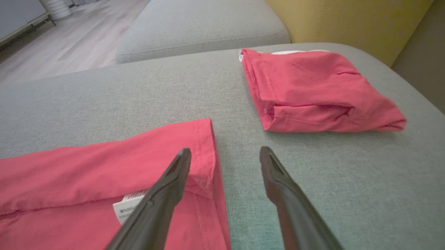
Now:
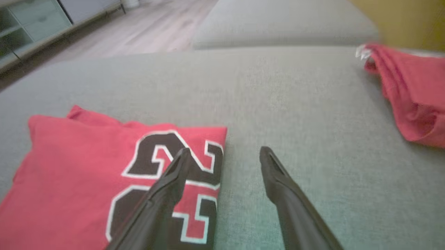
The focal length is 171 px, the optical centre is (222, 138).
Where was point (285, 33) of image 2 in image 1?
[202, 39]
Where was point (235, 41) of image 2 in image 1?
[156, 51]
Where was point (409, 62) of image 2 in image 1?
[263, 64]
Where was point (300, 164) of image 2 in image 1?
hidden
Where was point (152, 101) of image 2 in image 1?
[52, 129]
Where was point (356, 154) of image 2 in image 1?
[224, 149]
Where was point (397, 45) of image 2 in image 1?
[299, 39]
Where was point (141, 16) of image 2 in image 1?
[73, 27]
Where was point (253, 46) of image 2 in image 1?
[174, 53]
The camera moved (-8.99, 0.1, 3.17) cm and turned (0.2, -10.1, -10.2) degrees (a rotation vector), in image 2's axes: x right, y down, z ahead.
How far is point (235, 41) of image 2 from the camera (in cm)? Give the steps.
Match in image 1: (156, 51)
Lens distortion: small
Corrected for the turn = (156, 51) rotated by (-0.2, 10.1, 10.2) degrees = (204, 48)
Shift in x = 204 − 235 = -31 px
Pixels from centre = 204 − 222 = -18 px
Depth = (focal length × move right − pixels from centre × move ahead) ÷ shift = (171 × (-8.99) − (-18) × 3.17) ÷ (-31) = (-1537.29 − (-57.06)) ÷ (-31) = -1480.23 ÷ (-31) = 47.7 cm
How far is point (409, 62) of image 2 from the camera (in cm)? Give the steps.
Match in image 1: (263, 64)
Lens distortion: too large to triangulate
Depth ≈ 16.3 cm
